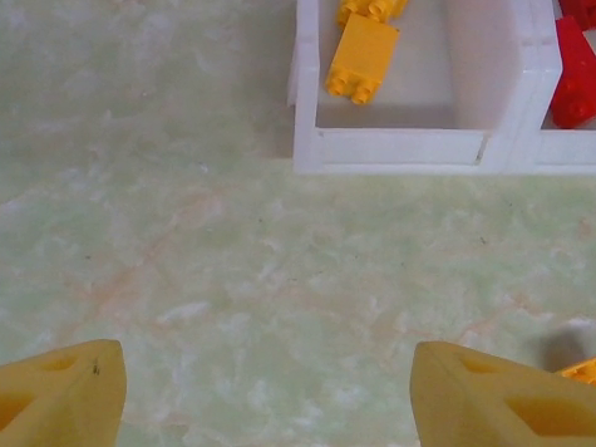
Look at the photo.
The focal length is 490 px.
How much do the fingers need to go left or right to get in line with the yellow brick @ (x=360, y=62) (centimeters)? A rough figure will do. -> Right: 5 cm.
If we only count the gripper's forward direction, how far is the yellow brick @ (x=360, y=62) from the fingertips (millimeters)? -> 220 mm.
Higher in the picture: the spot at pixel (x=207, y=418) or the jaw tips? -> The jaw tips.
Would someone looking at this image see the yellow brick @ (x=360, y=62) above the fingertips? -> Yes.
